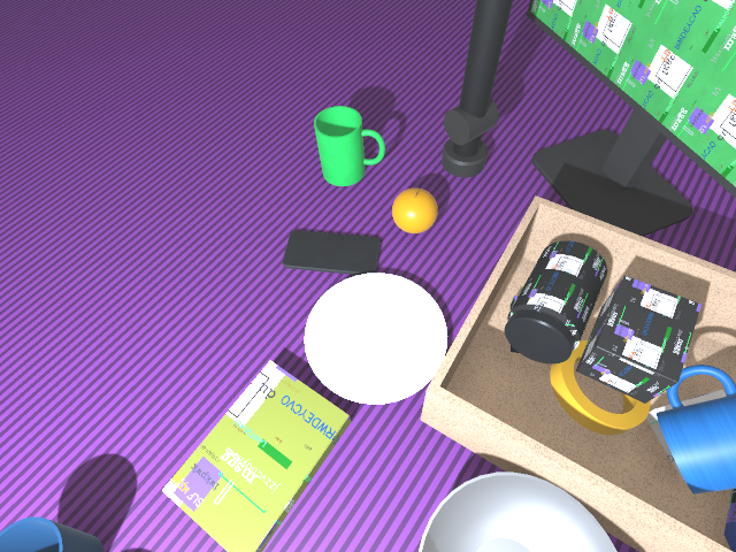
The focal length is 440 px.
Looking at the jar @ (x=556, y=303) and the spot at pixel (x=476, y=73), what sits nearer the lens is the jar @ (x=556, y=303).
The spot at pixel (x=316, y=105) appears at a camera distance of 88.4 cm.
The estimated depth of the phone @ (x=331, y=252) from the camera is 68.0 cm.
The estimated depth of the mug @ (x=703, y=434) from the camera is 42.1 cm.
